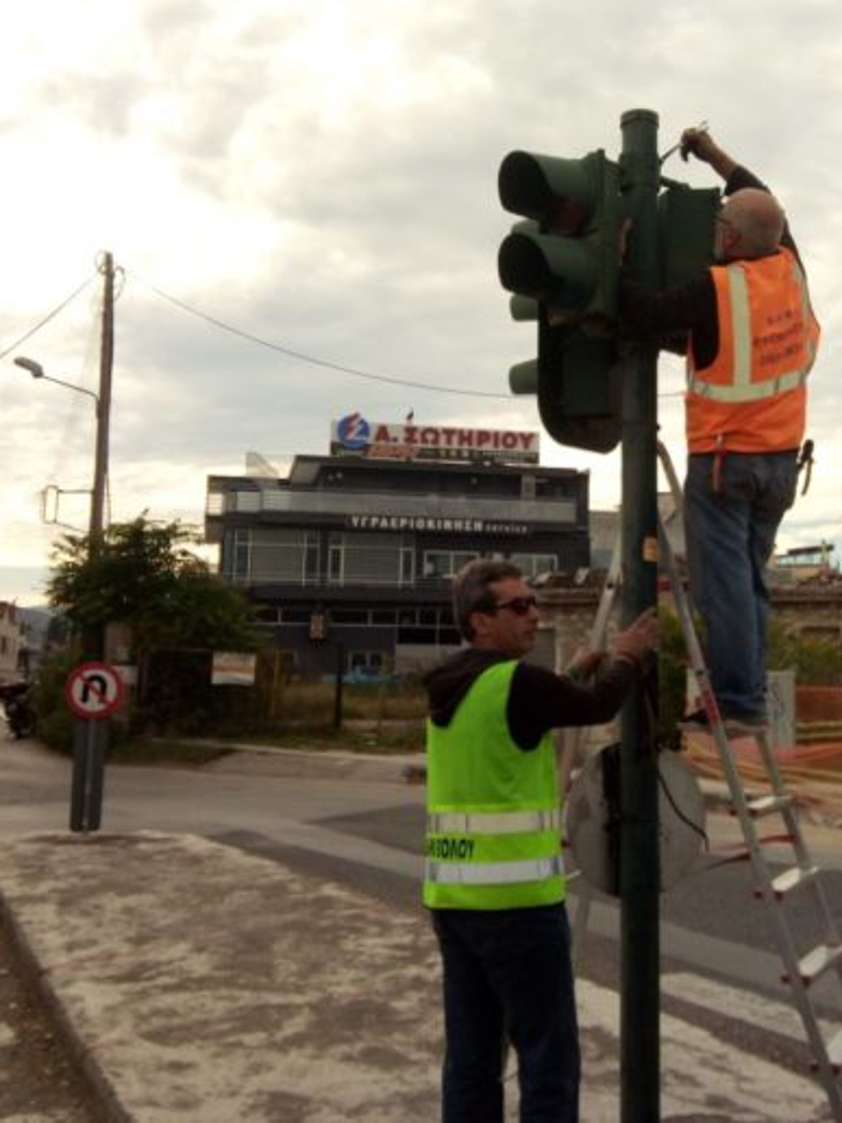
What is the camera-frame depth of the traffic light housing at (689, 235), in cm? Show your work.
Edges: (685, 183), (672, 288)
Actual span across the line of sight ≈ 32.4 cm
Span in the image = √((685 - 672)² + (288 - 183)²) = 106 px
Focal length ≈ 1310 px
Depth = focal length × actual span / span in the image = 1310 × 32.4 / 106 = 400.4 cm
